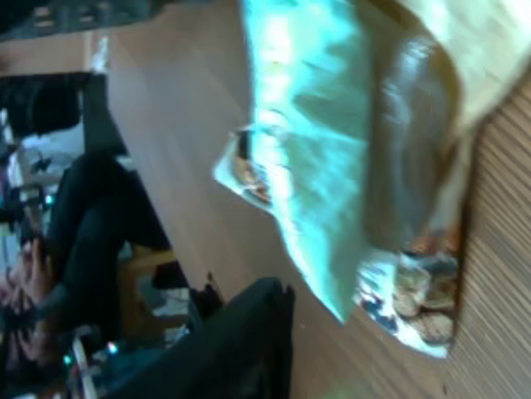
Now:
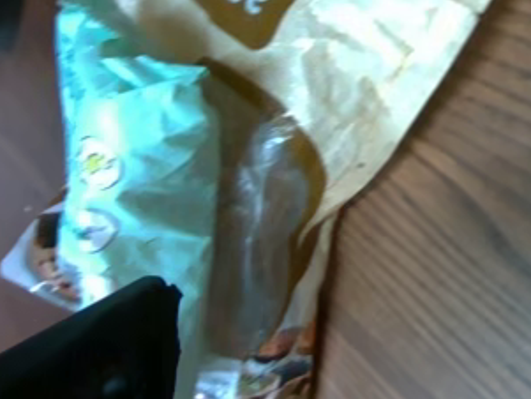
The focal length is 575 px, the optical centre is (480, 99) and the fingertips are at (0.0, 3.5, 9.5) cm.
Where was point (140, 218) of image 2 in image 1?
[310, 119]
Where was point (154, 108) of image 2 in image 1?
[315, 21]
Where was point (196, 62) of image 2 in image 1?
out of view
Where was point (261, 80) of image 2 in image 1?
[405, 0]
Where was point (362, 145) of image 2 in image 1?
[495, 59]
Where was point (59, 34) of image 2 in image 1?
out of view
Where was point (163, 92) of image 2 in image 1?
[322, 8]
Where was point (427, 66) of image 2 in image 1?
out of view
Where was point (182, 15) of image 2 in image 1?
out of view
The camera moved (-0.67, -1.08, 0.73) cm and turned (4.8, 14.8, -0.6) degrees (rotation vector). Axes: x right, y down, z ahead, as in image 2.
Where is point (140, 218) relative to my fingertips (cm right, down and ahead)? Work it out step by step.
Match in image 1: (310, 119)
Lens distortion: small
Without the rotation = (310, 119) rotated by (-4.8, -14.8, 0.6) degrees = (128, 170)
Shift in y = 170 - 218 = -48 px
Pixels from centre = 170 - 99 = 71 px
Depth = (focal length · move down - pixels from centre · move ahead) / shift = (575 · (-1.08) - 71 · 0.73) / (-48) = (-621 - 51.83) / (-48) = -672.83 / (-48) = 14.0 cm
Right of the camera = (x - centre x) · depth / focal length = (140 - 480) · 14.0 / 575 = -8.3 cm
Down from the camera = (y - centre y) · depth / focal length = (218 - 99) · 14.0 / 575 = 2.9 cm
From the fingertips = (right, down, depth) - fingertips = (-8.3, 2.9, 14.0) - (0.0, 3.5, 9.5) = (-8.3, -0.6, 4.5) cm
If I closed now, would that point be between the fingertips? no
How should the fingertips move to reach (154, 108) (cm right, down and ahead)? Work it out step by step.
Match in image 1: (315, 21)
Lens distortion: small
Without the rotation = (315, 21) rotated by (-4.8, -14.8, 0.6) degrees = (140, 61)
Shift in y = 61 - 108 = -47 px
Pixels from centre = 61 - 99 = -38 px
Depth = (focal length · move down - pixels from centre · move ahead) / shift = (575 · (-1.08) - (-38) · 0.73) / (-47) = (-621 - (-27.74)) / (-47) = -593.26 / (-47) = 12.6 cm
Right of the camera = (x - centre x) · depth / focal length = (154 - 480) · 12.6 / 575 = -7.1 cm
Down from the camera = (y - centre y) · depth / focal length = (108 - 99) · 12.6 / 575 = 0.2 cm
From the fingertips = (right, down, depth) - fingertips = (-7.1, 0.2, 12.6) - (0.0, 3.5, 9.5) = (-7.1, -3.3, 3.1) cm
If I closed now, would that point be between the fingertips? no
